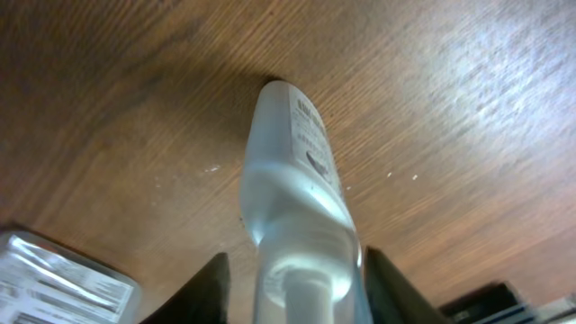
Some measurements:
| depth to the spot at pixel (18, 176) | 19.9 cm |
| distance from camera to the spot at pixel (220, 210) | 21.5 cm |
| the spot at pixel (553, 213) range from camera | 21.9 cm |
| the spot at pixel (368, 273) z distance from camera | 8.8 cm |
